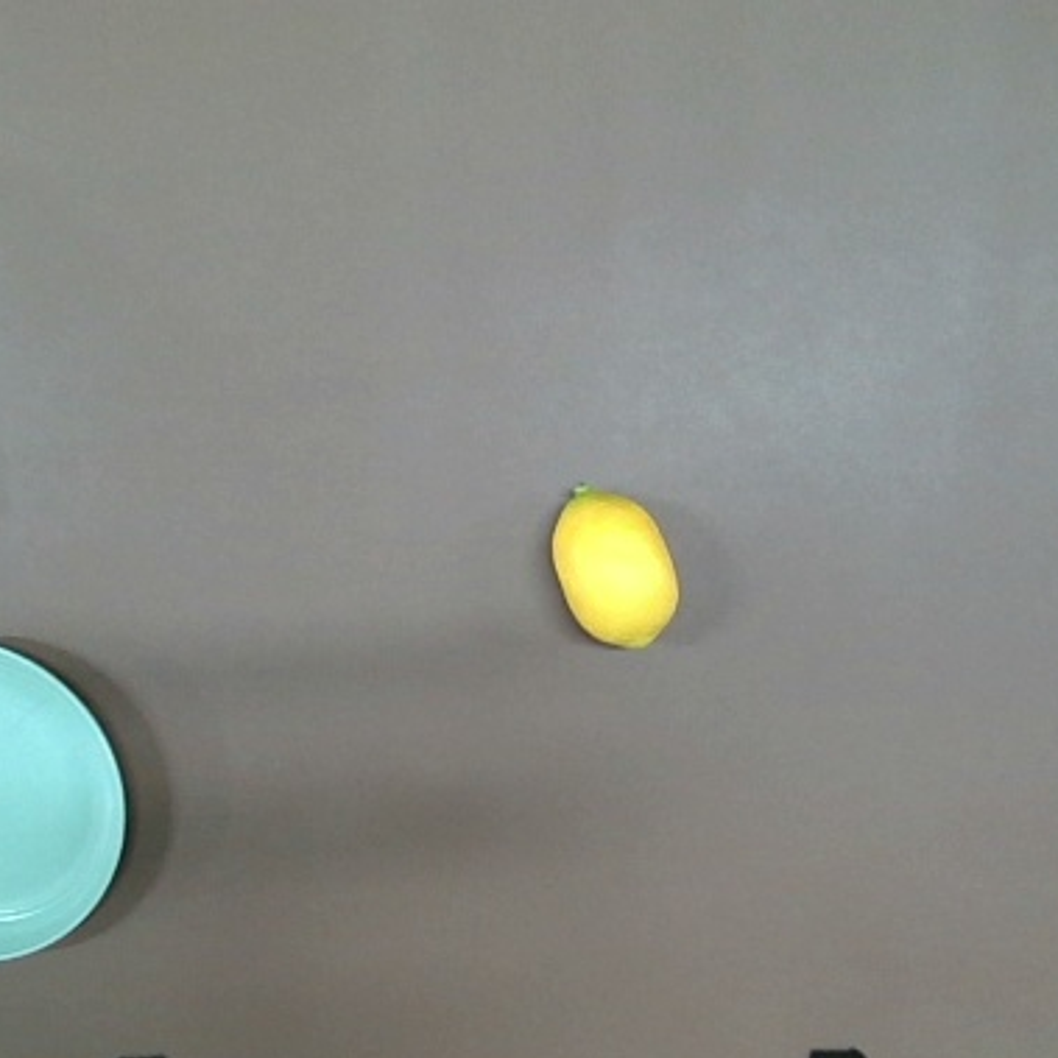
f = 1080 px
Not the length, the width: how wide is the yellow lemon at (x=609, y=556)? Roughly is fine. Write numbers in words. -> Six centimetres.
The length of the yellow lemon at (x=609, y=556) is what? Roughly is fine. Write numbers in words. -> Nine centimetres.
